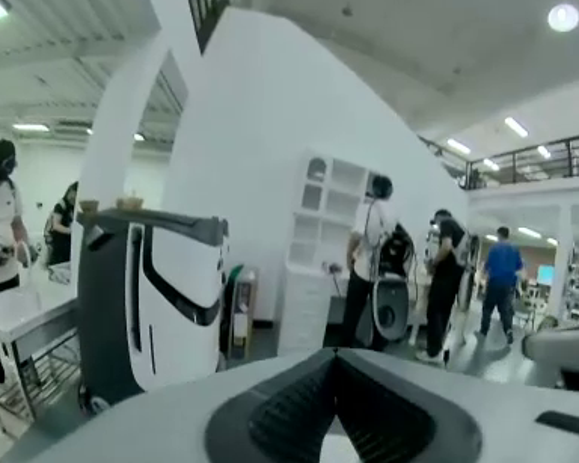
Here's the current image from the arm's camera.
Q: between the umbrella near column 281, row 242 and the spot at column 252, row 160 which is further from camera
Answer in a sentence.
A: This photo doesn't show any umbrella.
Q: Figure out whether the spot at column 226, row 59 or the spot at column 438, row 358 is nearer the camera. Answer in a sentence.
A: That would be the spot at column 438, row 358.
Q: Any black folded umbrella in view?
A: no
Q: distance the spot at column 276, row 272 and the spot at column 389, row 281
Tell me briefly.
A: approx 1.20 m
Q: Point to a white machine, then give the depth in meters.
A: column 143, row 308, 0.91 m
